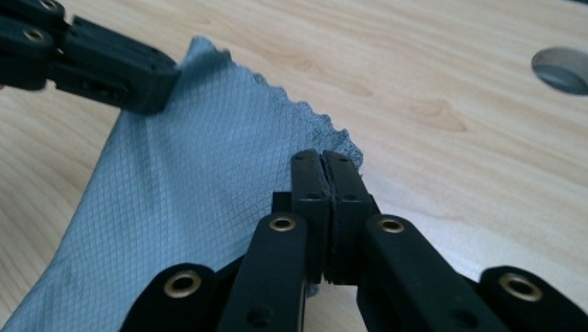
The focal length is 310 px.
What's the z-distance of the surface at (496, 106) from the camera? -> The surface at (496, 106) sits 8.3 inches from the camera.
How distant is the surface at (112, 86) from the surface at (95, 38)? -> A string stretched from the surface at (95, 38) to the surface at (112, 86) would measure 0.7 inches.
the depth at the surface at (457, 212)? -> The depth of the surface at (457, 212) is 6.9 inches.
Measure the straight-line distance from the surface at (207, 79) to the surface at (239, 181). -> From the surface at (207, 79) to the surface at (239, 181) it is 1.8 inches.
